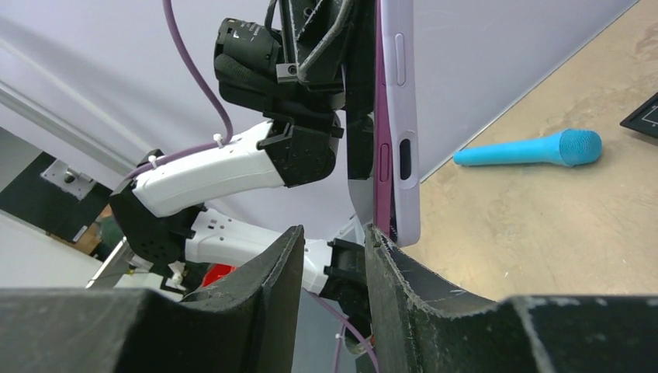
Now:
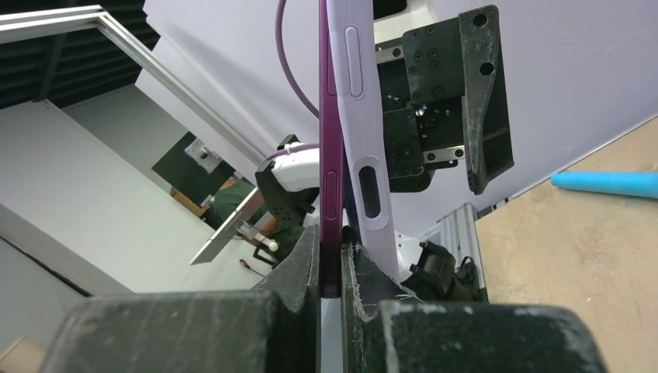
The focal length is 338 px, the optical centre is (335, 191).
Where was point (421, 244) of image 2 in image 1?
[329, 243]
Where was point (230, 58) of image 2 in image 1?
[79, 52]
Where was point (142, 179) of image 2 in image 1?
[0, 219]
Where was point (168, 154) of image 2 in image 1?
[17, 181]
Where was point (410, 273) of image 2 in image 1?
[325, 276]
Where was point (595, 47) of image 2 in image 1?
[475, 24]
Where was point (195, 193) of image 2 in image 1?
[64, 227]
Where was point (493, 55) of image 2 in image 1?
moved
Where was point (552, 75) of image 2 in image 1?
[440, 54]
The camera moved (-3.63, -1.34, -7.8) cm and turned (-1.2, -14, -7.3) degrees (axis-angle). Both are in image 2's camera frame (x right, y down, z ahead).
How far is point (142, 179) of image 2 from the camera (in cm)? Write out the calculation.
Same point in image 1: (0, 219)
Lens distortion: small
With the camera's turn undone = (0, 219) rotated by (1.2, 14, 7.3) degrees = (134, 177)
Parallax in x = 134 - 142 = -8 px, too small to triangulate
Depth ≈ 293.7 cm
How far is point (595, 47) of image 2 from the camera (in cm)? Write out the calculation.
Same point in image 1: (475, 24)
Lens distortion: small
With the camera's turn undone = (475, 24) rotated by (1.2, 14, 7.3) degrees = (613, 16)
Parallax in y = 16 - 47 = -31 px
Pixels from centre = 16 - 191 = -175 px
Depth = (focal length * move down - pixels from centre * move ahead) / parallax = (338 * (-1.34) - (-175) * (-7.8)) / (-31) = (-452.92 - 1365) / (-31) = -1817.92 / (-31) = 58.6 cm
